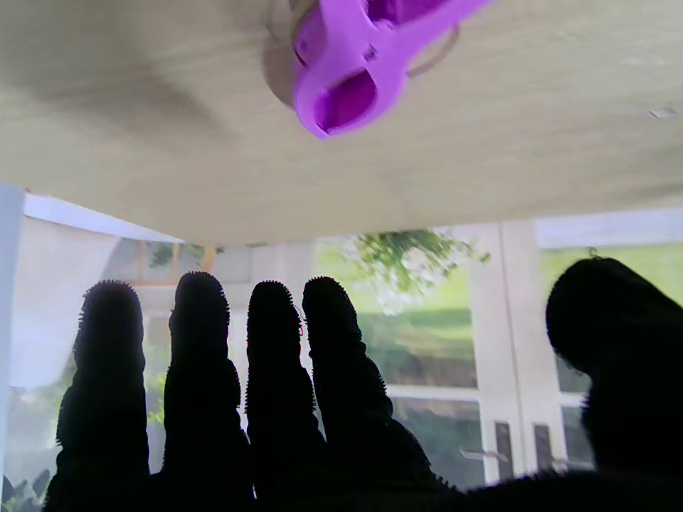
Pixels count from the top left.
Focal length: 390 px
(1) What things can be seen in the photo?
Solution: A plastic object with holes on a pale surface, dark gripper fingers, glass doors with handles, and a plant with white flowers.
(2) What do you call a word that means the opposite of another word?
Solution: An antonym
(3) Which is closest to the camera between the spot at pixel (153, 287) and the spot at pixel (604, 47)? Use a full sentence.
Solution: Of the spot at pixel (153, 287) and the spot at pixel (604, 47), nearest the camera position is the spot at pixel (604, 47).
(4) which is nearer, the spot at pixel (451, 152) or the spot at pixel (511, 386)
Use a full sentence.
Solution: Between the spot at pixel (451, 152) and the spot at pixel (511, 386), the lens is nearest to the spot at pixel (451, 152).
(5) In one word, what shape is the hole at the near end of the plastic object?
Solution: Oval
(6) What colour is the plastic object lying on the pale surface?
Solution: Bright purple
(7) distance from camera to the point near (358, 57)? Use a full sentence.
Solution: The depth at the point near (358, 57) is 159mm.
